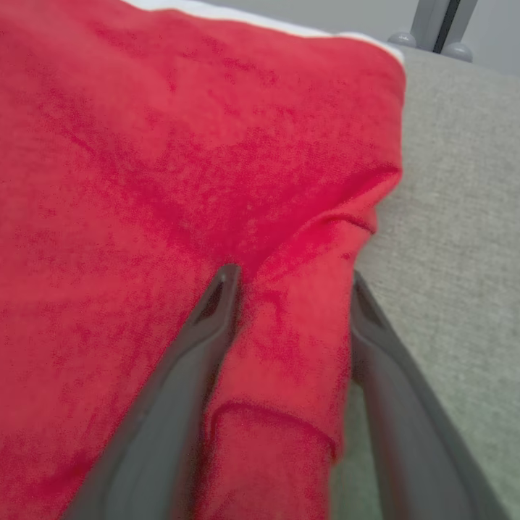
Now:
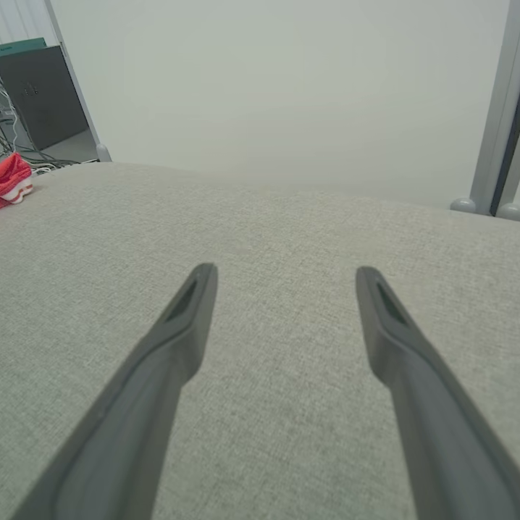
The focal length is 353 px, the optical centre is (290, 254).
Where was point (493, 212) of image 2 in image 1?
[437, 50]
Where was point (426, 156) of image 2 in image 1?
out of view
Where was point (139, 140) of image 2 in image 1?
out of view
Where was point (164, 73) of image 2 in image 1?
out of view
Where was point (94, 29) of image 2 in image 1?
out of view
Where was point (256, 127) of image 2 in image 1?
out of view
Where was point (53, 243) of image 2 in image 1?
out of view
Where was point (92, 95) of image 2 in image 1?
out of view
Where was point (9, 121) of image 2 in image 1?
out of view
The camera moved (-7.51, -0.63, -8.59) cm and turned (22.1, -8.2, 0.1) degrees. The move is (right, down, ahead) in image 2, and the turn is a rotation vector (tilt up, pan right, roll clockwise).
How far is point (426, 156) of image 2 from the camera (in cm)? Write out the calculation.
Match in image 1: out of view, so can't triangulate
Estimated depth ≈ 56.1 cm
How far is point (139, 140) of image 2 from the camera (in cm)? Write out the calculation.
Match in image 1: out of view, so can't triangulate
Estimated depth ≈ 91.1 cm
